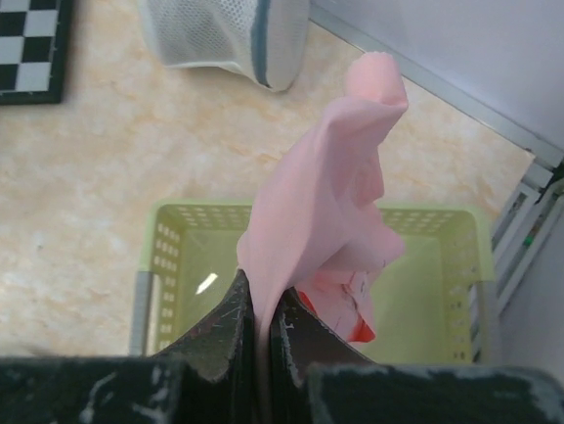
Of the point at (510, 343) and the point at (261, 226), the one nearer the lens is the point at (261, 226).
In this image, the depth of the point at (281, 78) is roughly 17.1 inches.
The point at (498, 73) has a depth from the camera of 17.7 inches.
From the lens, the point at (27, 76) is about 18.8 inches away.
